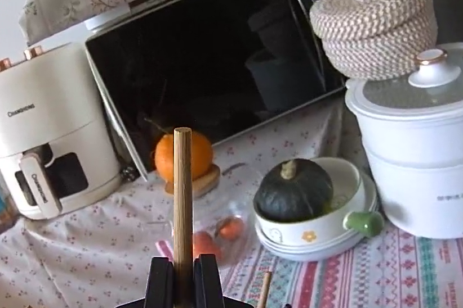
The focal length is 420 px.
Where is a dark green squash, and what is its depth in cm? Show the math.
Location: (295, 191)
Endpoints: (257, 190), (333, 190)
Size in pixels = 333 - 257 = 76 px
Physical size ≈ 10.1 cm
Distance = focal length * physical size / size in pixels = 420 * 10.1 / 76 = 55.8 cm
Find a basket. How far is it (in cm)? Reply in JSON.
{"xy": [377, 21], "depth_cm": 42.6}
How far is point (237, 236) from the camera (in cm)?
63.6
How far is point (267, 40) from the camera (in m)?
0.666
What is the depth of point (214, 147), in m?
0.724
